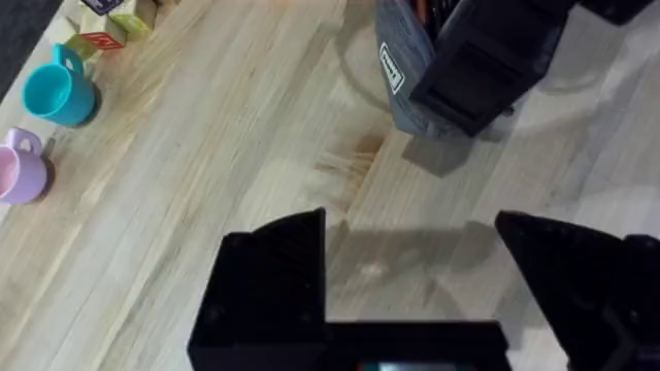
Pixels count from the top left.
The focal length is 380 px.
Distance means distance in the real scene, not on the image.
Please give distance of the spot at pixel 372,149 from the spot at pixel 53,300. From the spot at pixel 372,149 to the spot at pixel 53,300 it is 336mm.
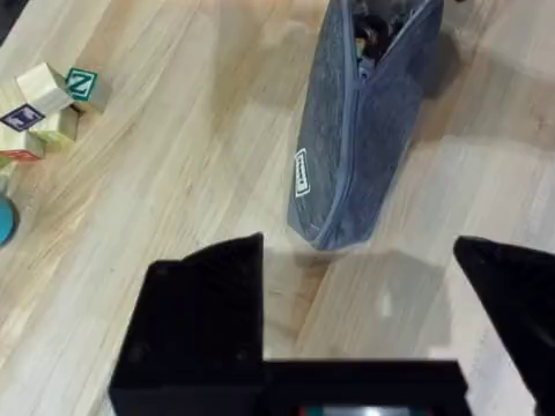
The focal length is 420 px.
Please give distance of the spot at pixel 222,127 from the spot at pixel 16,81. From the spot at pixel 222,127 to the spot at pixel 16,81 it is 183mm.
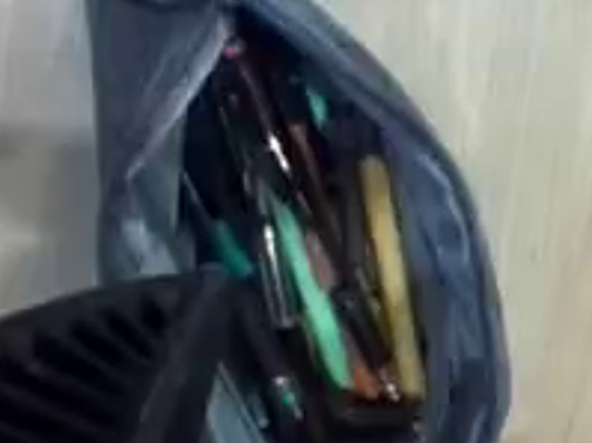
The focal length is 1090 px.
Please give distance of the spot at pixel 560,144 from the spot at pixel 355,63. From the spot at pixel 560,144 to the spot at pixel 355,63 it is 147mm.
